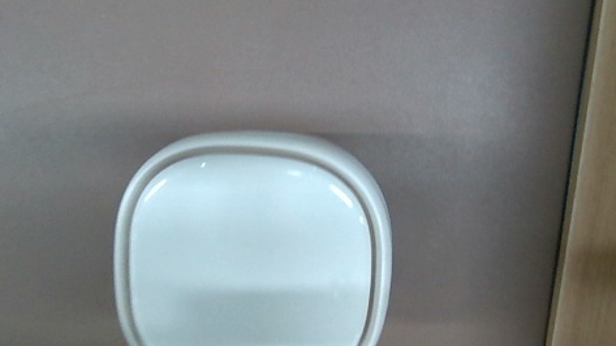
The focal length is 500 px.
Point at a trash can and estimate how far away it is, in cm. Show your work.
Location: (252, 264)
Endpoints: (113, 267), (391, 267)
Span in the image = 391 - 113 = 278 px
True span ≈ 13.1 cm
Depth = focal length * true span / span in the image = 500 * 13.1 / 278 = 23.6 cm
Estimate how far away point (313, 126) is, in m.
0.358
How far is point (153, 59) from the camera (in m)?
0.350
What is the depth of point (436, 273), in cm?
37.7
